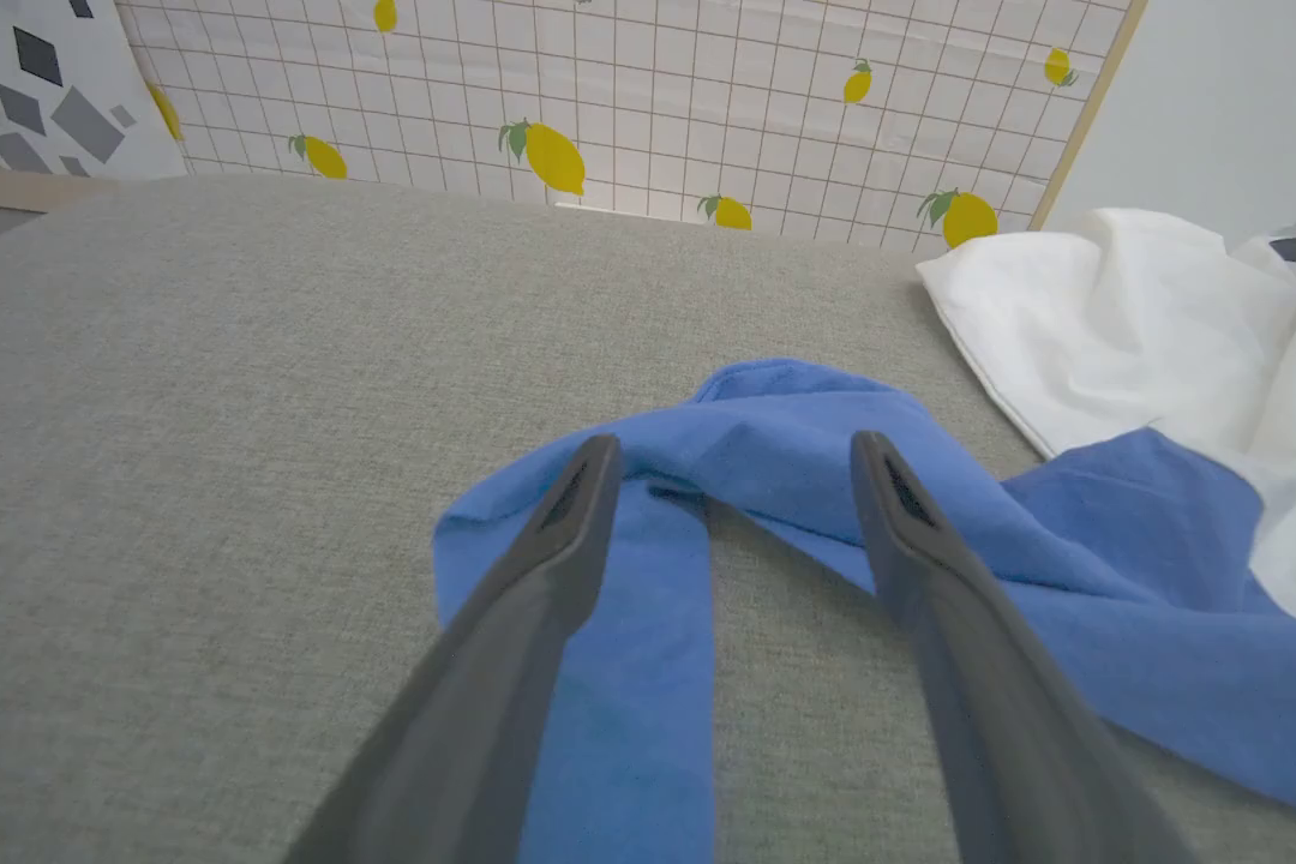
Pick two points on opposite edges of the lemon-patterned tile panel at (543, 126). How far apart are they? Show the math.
Real span ≈ 122.7 cm
Endpoints: (183, 126), (1085, 126)
Span in the image = 1085 − 183 = 902 px
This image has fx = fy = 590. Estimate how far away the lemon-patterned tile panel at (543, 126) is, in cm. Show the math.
Depth = focal length × real span / span in the image = 590 × 122.7 / 902 = 80.3 cm
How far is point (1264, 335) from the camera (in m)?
0.251
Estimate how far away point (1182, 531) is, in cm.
14.5
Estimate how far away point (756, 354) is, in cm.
23.4
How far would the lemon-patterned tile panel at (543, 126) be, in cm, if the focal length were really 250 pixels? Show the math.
Depth = focal length × real span / span in the image = 250 × 122.7 / 902 = 34.0 cm
